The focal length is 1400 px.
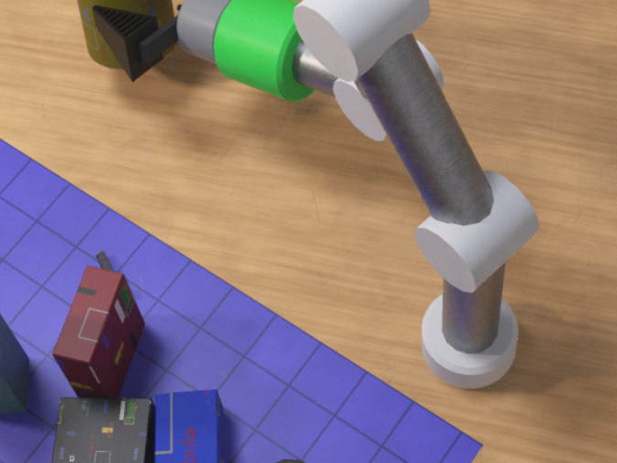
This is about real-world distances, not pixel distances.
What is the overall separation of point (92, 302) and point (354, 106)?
0.758ft

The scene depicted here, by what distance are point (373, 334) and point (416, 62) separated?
1.013ft

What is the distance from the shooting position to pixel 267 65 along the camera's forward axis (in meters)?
1.003

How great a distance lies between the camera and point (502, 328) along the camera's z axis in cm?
101.7

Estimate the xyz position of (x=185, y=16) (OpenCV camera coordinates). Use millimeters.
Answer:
(-92, -160, 1045)

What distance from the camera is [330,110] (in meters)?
1.156

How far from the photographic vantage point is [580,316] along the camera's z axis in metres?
1.054

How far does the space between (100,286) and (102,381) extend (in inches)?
2.73

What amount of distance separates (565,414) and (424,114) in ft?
1.015

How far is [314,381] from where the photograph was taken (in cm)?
104.5

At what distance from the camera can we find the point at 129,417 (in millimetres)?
1011

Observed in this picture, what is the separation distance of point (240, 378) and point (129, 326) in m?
0.091

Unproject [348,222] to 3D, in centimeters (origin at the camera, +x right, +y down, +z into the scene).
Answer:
(3.2, -0.7, 110.6)

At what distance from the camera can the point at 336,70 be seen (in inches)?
31.73

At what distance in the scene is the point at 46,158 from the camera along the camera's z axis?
3.788 feet

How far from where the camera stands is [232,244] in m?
1.104

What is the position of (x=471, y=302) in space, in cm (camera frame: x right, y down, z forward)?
(10.8, 4.7, 93.2)
